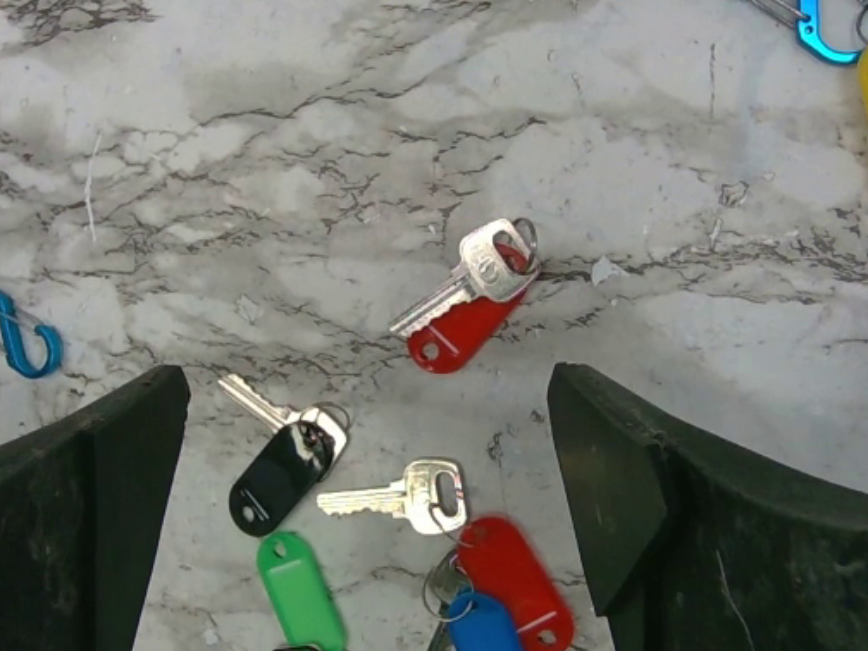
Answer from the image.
Of the two objects the black-tagged key at (297, 458) and the blue clip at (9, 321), which is at the smaller distance from the gripper's fingertips? Answer: the black-tagged key
Across the image, toward the blue clip, which way does the red-tagged key at (503, 567) need to go? Left or right? Answer: left
Which vertical direction in the frame gets the black-tagged key at (297, 458) over to the red-tagged key at (503, 567)? Answer: down
